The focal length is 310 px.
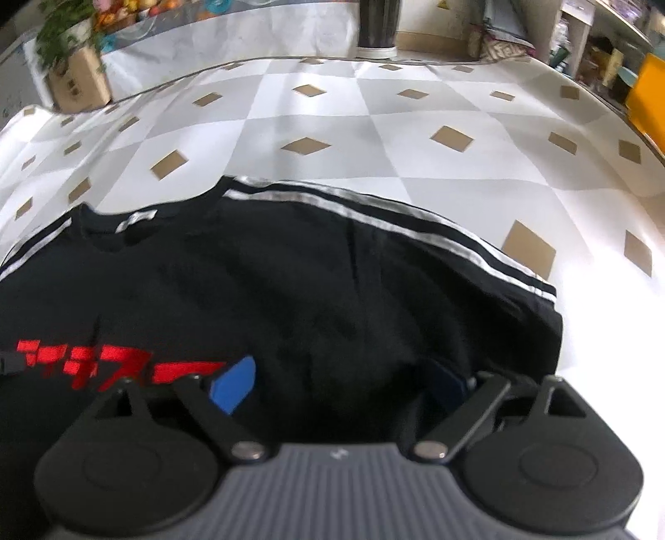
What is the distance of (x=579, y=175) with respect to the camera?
0.896 feet

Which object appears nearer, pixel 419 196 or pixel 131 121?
pixel 419 196

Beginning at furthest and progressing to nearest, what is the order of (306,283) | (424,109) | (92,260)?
(424,109) → (92,260) → (306,283)

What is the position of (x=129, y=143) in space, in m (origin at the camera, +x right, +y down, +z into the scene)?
(-0.331, -0.228, 0.368)

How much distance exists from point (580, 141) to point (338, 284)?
44.7 cm

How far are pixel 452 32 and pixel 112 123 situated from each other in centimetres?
178.1

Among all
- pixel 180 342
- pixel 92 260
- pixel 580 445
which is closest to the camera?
pixel 580 445

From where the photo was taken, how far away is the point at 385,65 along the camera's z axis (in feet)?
1.80

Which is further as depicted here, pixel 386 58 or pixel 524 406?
pixel 386 58

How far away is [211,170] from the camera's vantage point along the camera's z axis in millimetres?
303

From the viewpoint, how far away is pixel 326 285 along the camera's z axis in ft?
0.57

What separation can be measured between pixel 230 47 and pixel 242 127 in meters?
1.14

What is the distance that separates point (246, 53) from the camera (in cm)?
105.7

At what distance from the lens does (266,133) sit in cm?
34.7

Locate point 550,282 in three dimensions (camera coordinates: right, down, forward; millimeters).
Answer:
(155, -4, 189)

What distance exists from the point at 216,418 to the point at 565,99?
0.69 meters

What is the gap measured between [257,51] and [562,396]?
1.53 m

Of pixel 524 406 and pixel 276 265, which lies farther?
pixel 276 265

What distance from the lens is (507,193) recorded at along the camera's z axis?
0.814ft

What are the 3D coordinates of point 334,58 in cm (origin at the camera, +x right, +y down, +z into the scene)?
(-0.9, -51.0, 55.5)

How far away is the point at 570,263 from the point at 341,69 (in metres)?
0.55

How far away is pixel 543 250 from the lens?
206 mm

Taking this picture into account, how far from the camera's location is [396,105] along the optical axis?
0.40 meters
